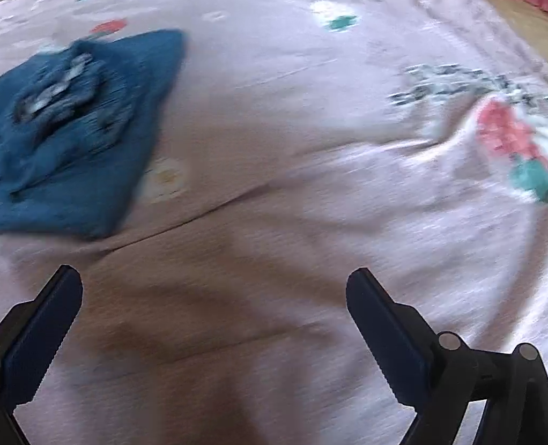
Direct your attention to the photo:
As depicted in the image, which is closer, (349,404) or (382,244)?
(349,404)

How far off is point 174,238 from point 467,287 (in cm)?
14.6

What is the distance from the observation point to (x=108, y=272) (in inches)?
5.51

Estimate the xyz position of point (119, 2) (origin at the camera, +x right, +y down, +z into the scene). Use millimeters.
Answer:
(-236, -350, 397)

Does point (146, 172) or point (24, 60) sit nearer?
point (146, 172)

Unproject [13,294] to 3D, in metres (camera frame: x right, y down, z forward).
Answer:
(-0.133, 0.044, 0.130)

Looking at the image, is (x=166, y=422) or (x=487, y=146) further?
(x=487, y=146)

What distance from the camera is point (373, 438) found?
0.107 meters

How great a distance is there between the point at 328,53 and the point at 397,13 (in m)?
0.152

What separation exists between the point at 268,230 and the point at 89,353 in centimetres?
10.1

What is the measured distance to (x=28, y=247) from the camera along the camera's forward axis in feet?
0.455

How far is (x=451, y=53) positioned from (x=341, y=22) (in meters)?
0.129

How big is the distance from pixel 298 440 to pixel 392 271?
0.086m

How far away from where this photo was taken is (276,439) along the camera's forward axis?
10.8cm

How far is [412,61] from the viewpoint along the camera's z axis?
0.263 metres

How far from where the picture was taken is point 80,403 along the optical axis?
10.7cm

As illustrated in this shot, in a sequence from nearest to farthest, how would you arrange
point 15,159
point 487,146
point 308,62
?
point 15,159 < point 487,146 < point 308,62

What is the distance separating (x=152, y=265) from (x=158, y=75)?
16.2cm

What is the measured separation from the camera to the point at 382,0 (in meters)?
0.358

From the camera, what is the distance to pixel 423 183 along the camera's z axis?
0.180 metres

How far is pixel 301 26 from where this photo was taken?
31.3 cm

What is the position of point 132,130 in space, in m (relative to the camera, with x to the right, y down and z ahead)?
(-0.089, -0.058, 0.188)

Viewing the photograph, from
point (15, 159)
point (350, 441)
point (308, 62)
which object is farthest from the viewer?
point (308, 62)
